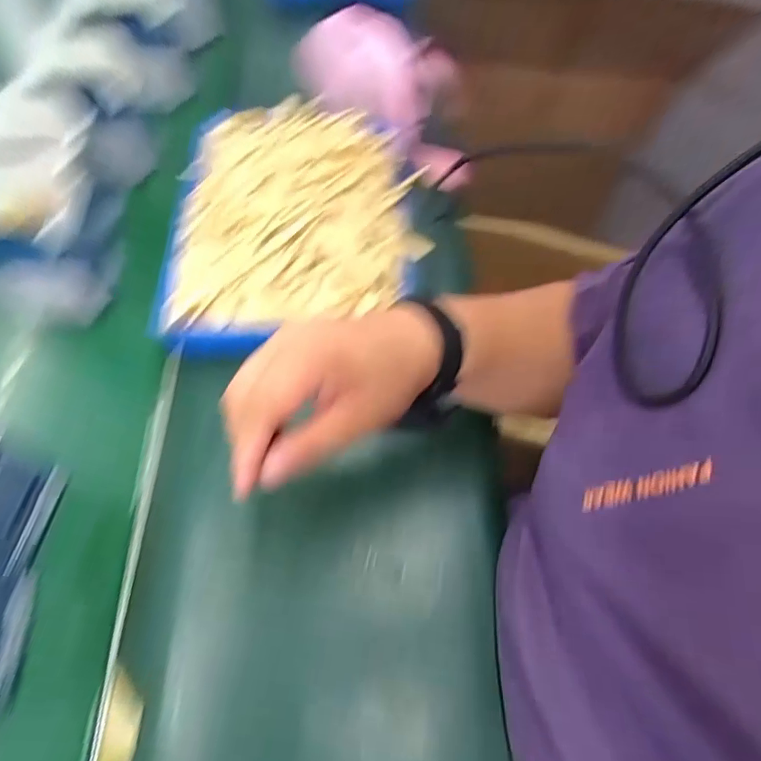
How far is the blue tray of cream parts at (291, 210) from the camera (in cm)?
50.8
